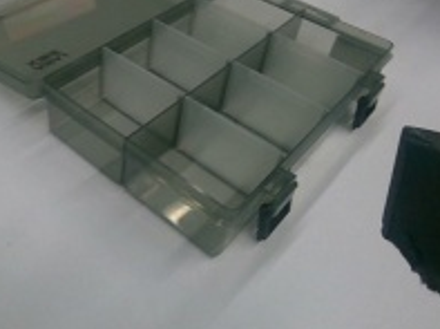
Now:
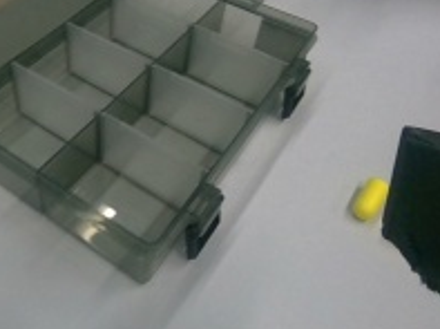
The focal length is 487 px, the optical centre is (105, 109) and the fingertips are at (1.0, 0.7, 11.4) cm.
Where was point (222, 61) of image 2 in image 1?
[297, 66]
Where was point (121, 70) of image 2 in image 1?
[201, 66]
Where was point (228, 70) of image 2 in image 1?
[303, 75]
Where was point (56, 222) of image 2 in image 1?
[133, 194]
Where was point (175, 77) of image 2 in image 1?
[254, 74]
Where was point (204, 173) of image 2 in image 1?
[280, 158]
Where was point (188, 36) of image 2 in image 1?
[266, 42]
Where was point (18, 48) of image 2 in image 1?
[106, 38]
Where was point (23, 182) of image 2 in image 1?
[110, 150]
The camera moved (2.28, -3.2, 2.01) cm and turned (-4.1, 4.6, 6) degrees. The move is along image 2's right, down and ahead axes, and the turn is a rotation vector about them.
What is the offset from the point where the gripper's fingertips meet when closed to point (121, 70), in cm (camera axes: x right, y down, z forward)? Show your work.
In image 1: (201, 66)
Lens distortion: small
Without the rotation = (201, 66) rotated by (4.1, -4.6, -6) degrees = (155, 24)
Parallax in y = 24 - 70 = -46 px
Pixels from centre = 24 - 109 = -85 px
Depth = (focal length · move down - pixels from centre · move ahead) / parallax = (487 · (-3.2) - (-85) · 2.01) / (-46) = (-1558.4 - (-170.85)) / (-46) = -1387.55 / (-46) = 30.2 cm
Right of the camera = (x - centre x) · depth / focal length = (121 - 105) · 30.2 / 487 = 1.0 cm
Down from the camera = (y - centre y) · depth / focal length = (70 - 109) · 30.2 / 487 = -2.4 cm
From the fingertips = (right, down, depth) - fingertips = (1.0, -2.4, 30.2) - (1.0, 0.7, 11.4) = (0.0, -3.1, 18.8) cm
Between the fingers? no
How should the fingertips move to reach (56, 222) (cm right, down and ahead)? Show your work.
In image 1: (133, 194)
Lens distortion: small
Without the rotation = (133, 194) rotated by (4.1, -4.6, -6) degrees = (101, 157)
Parallax in y = 157 - 222 = -65 px
Pixels from centre = 157 - 109 = 48 px
Depth = (focal length · move down - pixels from centre · move ahead) / parallax = (487 · (-3.2) - 48 · 2.01) / (-65) = (-1558.4 - 96.48) / (-65) = -1654.88 / (-65) = 25.5 cm
Right of the camera = (x - centre x) · depth / focal length = (56 - 105) · 25.5 / 487 = -2.6 cm
Down from the camera = (y - centre y) · depth / focal length = (222 - 109) · 25.5 / 487 = 5.9 cm
From the fingertips = (right, down, depth) - fingertips = (-2.6, 5.9, 25.5) - (1.0, 0.7, 11.4) = (-3.6, 5.2, 14.1) cm
Between the fingers? no
